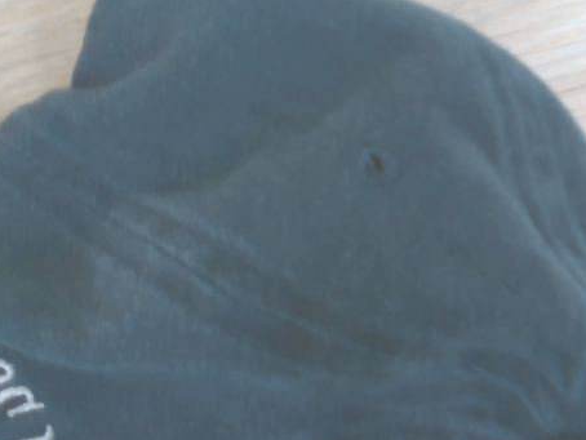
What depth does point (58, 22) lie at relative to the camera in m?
0.198

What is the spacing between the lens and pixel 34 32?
19.8 centimetres

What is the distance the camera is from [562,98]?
0.664ft

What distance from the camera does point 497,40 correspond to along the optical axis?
201mm

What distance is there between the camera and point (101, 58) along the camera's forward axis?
0.621ft

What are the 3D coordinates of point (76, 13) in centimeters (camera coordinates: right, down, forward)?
(-5.4, -5.2, 19.8)

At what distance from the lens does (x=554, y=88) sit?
202mm

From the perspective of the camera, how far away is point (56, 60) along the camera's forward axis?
198mm

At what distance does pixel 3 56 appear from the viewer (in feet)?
0.649

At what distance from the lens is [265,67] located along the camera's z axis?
7.01 inches

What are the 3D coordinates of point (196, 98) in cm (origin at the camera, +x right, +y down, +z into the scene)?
(-2.2, -2.8, 17.8)

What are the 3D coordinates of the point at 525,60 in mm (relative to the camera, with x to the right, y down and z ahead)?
(60, -41, 202)
